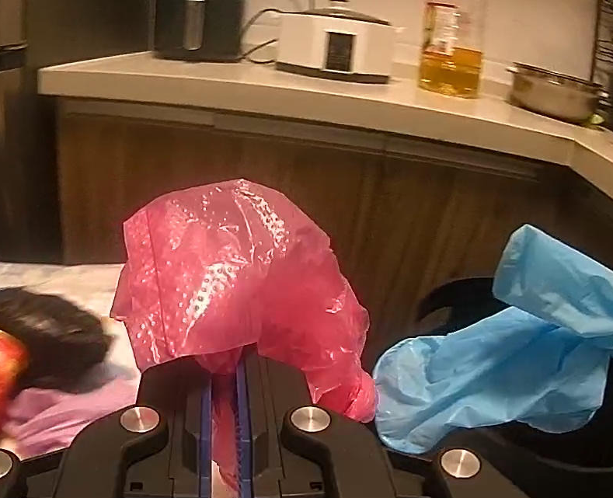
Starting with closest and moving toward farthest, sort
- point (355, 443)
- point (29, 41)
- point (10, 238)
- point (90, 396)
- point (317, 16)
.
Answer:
point (355, 443) → point (90, 396) → point (29, 41) → point (10, 238) → point (317, 16)

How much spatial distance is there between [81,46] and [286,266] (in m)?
0.991

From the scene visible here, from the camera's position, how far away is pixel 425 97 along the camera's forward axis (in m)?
0.886

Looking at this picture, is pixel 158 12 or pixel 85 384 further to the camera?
pixel 158 12

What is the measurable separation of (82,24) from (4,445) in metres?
0.909

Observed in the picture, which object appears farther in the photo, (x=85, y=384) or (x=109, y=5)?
(x=109, y=5)

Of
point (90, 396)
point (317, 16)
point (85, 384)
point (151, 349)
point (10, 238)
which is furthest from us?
point (317, 16)

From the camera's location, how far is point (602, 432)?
1.081 ft

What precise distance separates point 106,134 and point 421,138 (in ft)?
1.834

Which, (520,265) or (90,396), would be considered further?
(90,396)

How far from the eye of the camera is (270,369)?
98 mm

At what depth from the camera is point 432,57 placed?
1.025 m

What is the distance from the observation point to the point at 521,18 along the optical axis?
114.8 centimetres

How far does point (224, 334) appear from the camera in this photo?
0.319 ft

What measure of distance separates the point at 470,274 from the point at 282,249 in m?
0.830

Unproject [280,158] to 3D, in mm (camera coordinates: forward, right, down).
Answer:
(805, -43, -154)

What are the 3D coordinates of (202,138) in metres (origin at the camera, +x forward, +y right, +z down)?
(0.798, -0.177, -0.190)

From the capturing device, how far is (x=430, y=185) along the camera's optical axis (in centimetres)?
80.8

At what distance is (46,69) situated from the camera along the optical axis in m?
0.738

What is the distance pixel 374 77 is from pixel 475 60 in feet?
0.863

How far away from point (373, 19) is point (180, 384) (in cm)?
101.7

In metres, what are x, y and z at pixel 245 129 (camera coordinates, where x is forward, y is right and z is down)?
(0.787, -0.100, -0.201)

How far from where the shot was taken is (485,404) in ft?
0.487
